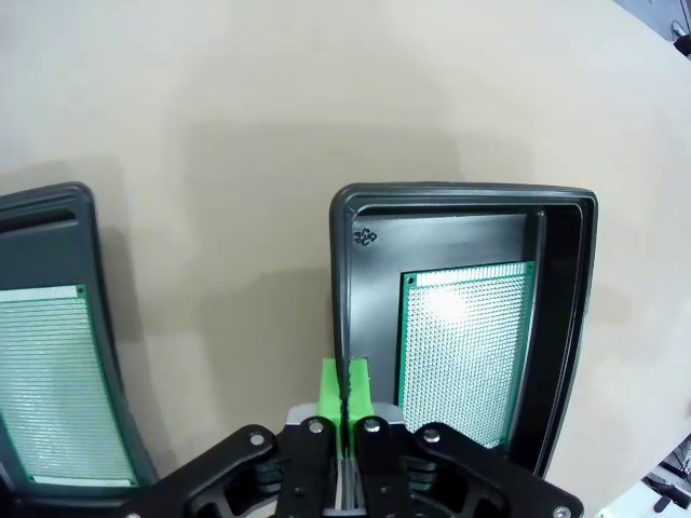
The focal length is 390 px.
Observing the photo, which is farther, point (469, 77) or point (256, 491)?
point (469, 77)

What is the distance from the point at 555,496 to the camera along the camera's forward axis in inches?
2.93

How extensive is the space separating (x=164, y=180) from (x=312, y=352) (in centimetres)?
11.4

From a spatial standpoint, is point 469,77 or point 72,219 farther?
point 469,77

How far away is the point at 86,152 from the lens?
0.15 m

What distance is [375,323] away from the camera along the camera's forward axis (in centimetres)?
16.8

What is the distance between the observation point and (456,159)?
21.0 cm

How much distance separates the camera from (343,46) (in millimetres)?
181

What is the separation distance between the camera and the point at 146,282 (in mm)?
168

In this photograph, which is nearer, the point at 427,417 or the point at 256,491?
the point at 256,491

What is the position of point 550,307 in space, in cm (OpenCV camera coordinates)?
(10.7, 2.3, 18.5)

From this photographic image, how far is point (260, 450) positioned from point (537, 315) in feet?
0.52

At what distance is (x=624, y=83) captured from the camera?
0.841ft

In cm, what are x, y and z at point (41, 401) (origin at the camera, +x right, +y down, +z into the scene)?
(-16.4, 7.4, 15.3)

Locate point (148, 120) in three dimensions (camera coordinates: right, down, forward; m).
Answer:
(-0.093, -0.067, 0.158)

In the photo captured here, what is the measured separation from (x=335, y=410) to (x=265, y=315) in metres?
0.08

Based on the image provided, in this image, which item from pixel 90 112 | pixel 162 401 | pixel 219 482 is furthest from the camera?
pixel 162 401

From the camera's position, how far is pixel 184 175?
0.17 meters

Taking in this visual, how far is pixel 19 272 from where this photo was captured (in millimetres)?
143

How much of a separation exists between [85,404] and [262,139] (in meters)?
0.17

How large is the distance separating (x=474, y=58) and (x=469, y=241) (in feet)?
0.40

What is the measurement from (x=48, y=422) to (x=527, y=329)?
27.0cm

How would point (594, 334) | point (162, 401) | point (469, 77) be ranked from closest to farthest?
point (162, 401)
point (469, 77)
point (594, 334)
